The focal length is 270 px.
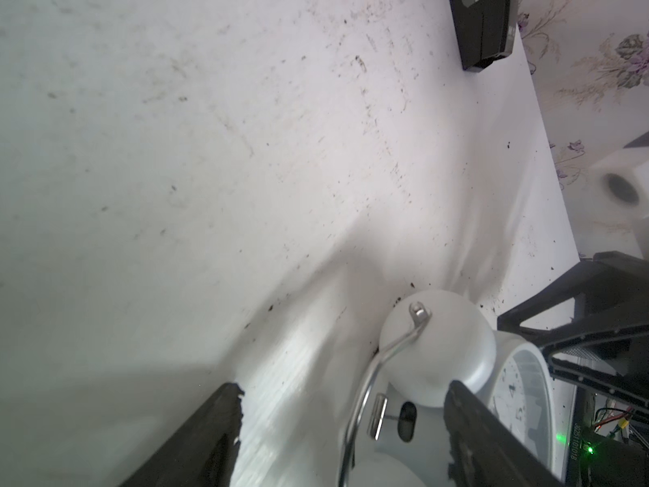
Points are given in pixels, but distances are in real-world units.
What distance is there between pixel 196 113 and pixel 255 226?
4.2 centimetres

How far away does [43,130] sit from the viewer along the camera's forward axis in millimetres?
78

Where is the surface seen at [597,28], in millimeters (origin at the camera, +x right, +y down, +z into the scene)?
(353, -260, 324)

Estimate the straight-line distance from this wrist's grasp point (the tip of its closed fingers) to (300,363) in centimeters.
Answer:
3.0

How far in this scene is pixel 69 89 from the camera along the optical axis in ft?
0.268

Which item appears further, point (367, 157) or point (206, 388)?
point (367, 157)

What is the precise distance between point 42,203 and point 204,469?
3.14 inches

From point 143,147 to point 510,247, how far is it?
0.983 ft

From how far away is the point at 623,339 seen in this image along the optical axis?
14.5cm

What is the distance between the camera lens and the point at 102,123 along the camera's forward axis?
0.085m

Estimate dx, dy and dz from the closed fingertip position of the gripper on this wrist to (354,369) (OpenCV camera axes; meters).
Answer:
(0.008, 0.010, 0.041)

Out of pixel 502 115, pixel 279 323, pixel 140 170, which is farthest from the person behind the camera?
pixel 502 115

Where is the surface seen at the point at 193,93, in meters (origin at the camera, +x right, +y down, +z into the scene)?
(-0.046, -0.050, 0.100)

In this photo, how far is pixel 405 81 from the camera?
17.2cm

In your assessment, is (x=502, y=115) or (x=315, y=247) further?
(x=502, y=115)

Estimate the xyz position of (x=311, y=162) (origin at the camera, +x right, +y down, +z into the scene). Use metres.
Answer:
(-0.006, -0.035, 0.126)

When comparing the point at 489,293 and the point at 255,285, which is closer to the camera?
the point at 255,285

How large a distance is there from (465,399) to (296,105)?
12.4 centimetres

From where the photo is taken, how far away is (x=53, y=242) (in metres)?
0.079

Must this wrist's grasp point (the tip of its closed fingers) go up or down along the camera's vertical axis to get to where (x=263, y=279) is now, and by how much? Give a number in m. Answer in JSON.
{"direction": "up", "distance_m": 0.036}

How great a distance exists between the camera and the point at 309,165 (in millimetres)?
126

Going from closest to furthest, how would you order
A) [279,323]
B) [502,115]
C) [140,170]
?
[140,170] → [279,323] → [502,115]

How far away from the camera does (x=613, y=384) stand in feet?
0.509

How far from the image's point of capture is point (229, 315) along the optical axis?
10.4cm

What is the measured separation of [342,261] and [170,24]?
0.353ft

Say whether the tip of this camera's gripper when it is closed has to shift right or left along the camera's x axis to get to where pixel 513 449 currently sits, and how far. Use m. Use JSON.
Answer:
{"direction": "right", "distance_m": 0.038}

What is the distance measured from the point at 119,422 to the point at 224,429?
0.030m
